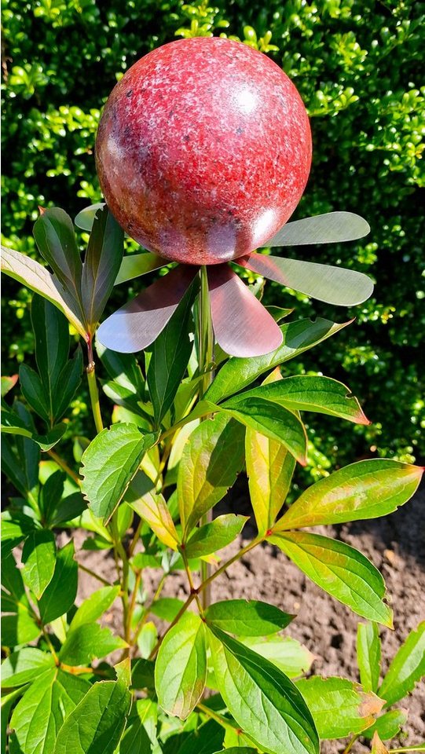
the green leaf located at (x=171, y=356) longest visible dimension (centimetres)	8.9
the shaded leaf located at (x=354, y=494) len (centimetres)	9.3
the shaded leaf located at (x=354, y=494) physical width (centimetres)	3.2
range the shaded leaf located at (x=354, y=494) to the green leaf located at (x=171, y=356) (centimetres)	13.9
